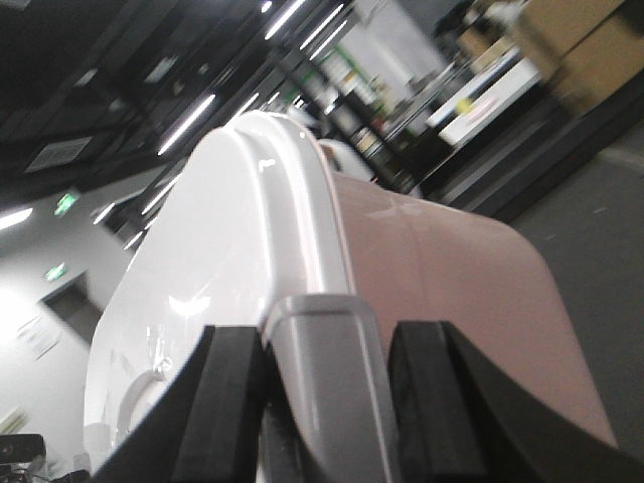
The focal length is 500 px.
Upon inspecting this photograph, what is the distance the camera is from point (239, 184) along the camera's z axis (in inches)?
6.11

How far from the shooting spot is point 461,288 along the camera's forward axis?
0.620ft

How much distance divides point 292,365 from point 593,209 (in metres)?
0.980

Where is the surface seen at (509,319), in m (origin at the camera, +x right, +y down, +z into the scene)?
(0.078, 0.039, 0.207)

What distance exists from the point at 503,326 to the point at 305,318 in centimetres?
12.3

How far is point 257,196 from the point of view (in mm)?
139

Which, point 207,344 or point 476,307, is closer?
point 207,344

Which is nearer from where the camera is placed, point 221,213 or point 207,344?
point 207,344

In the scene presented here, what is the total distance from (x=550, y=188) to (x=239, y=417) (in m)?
1.194

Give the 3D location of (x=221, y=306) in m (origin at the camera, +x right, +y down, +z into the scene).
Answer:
(-0.031, 0.026, 0.156)

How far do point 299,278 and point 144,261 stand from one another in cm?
17.7

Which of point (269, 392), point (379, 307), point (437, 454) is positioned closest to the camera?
point (437, 454)

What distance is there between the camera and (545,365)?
0.210 meters

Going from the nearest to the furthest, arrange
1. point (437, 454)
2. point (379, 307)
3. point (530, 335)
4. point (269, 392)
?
point (437, 454) → point (269, 392) → point (379, 307) → point (530, 335)

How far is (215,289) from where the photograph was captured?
16.4 centimetres

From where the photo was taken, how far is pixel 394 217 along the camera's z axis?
7.47 inches

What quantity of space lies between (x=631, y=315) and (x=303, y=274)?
0.640 m

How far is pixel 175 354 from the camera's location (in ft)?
0.683

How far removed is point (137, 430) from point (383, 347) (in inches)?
2.16

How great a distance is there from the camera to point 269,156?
0.500 ft

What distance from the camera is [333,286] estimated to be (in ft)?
0.365

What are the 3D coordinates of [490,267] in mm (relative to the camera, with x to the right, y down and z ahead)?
(73, 18, 216)

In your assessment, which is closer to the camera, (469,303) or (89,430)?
(469,303)
